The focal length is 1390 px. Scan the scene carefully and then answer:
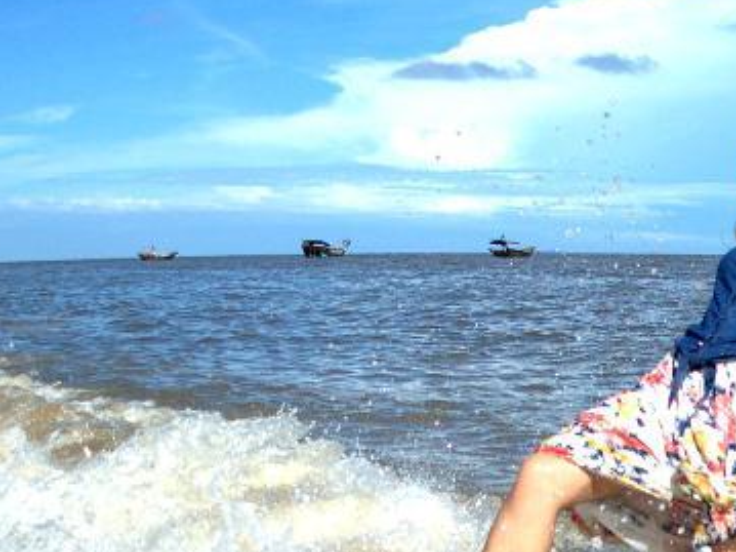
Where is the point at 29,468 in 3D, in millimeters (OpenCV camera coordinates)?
(-2018, 1159, 8404)

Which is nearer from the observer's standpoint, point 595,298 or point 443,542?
point 443,542

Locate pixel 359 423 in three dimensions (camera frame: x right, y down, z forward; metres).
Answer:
(-0.06, 1.14, 10.71)

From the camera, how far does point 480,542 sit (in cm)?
604

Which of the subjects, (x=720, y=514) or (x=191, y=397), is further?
(x=191, y=397)

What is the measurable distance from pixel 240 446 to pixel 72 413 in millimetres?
3331

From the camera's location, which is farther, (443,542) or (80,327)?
(80,327)

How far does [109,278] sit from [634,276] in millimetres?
26527

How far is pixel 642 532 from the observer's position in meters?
4.52

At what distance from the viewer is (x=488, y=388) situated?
1255 cm

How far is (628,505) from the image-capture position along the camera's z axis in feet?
14.5

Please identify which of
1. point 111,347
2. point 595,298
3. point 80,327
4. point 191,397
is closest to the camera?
point 191,397

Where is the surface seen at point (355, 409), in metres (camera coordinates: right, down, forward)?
(-0.10, 1.11, 11.56)

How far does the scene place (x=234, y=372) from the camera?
15191 millimetres

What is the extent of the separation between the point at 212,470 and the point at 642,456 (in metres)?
3.91

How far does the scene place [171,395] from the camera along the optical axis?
12939 millimetres

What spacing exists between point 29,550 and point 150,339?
15337 millimetres

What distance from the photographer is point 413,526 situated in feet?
21.1

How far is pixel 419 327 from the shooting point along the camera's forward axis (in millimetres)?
21870

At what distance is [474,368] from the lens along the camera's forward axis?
14.4m

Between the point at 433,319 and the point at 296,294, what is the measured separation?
16.8m

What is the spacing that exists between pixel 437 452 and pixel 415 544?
3.00 metres

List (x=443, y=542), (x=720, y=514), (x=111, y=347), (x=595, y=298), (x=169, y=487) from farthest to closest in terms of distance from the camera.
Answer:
(x=595, y=298)
(x=111, y=347)
(x=169, y=487)
(x=443, y=542)
(x=720, y=514)
